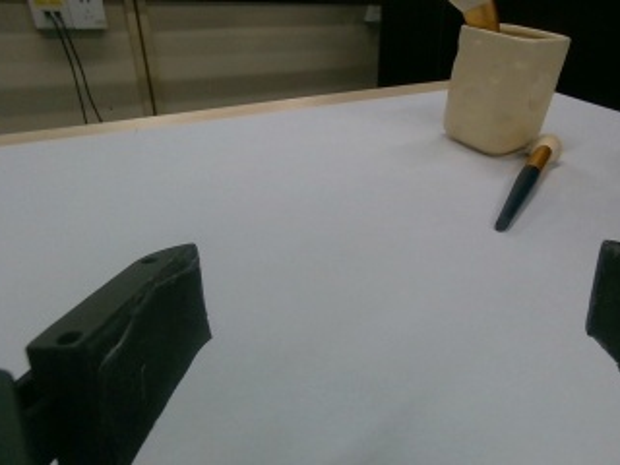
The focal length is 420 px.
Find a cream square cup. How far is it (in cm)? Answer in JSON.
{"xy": [510, 61], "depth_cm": 36.5}
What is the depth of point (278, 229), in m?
0.28
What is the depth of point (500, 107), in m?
0.39
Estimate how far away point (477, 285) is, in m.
0.25
